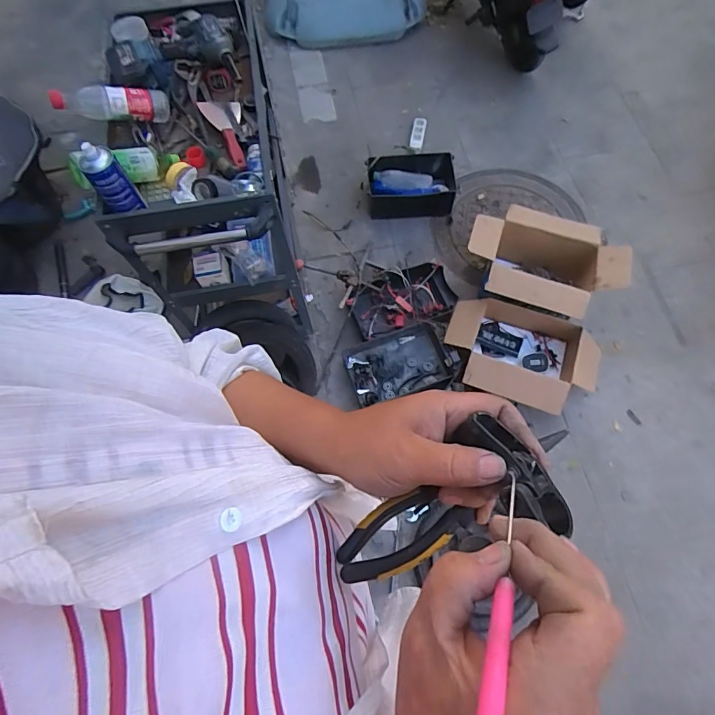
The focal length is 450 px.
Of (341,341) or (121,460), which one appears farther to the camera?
(341,341)

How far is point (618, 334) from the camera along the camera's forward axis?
5.173 feet

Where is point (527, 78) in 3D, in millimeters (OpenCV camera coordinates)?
(807, -1322, 2112)

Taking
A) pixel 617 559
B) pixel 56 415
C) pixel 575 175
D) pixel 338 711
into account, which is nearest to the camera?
pixel 56 415

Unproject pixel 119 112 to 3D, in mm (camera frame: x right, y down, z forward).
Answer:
(-512, -527, 958)

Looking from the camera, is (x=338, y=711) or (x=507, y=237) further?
(x=507, y=237)

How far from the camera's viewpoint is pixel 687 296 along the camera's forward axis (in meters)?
1.671

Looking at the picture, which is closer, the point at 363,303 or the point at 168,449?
the point at 168,449

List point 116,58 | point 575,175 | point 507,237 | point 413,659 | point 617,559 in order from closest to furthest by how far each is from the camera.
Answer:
point 413,659, point 116,58, point 617,559, point 507,237, point 575,175

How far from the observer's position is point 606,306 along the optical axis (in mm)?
1607

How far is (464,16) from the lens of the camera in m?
2.217

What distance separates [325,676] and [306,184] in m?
1.846

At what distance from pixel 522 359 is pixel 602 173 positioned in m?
1.003

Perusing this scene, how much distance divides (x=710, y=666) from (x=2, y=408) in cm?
172.1

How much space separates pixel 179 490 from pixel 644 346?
5.559 ft

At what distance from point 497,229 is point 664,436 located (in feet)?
2.834

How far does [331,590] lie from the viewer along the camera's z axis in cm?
28.4

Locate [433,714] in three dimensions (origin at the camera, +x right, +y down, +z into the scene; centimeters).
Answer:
(3.1, 14.6, 18.2)

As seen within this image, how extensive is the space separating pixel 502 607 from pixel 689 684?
154.6 cm

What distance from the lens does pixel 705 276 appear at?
169.8 centimetres

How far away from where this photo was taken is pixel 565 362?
59.69 inches

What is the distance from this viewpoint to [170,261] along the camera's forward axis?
1.214m

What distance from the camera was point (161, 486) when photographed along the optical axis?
0.218 m
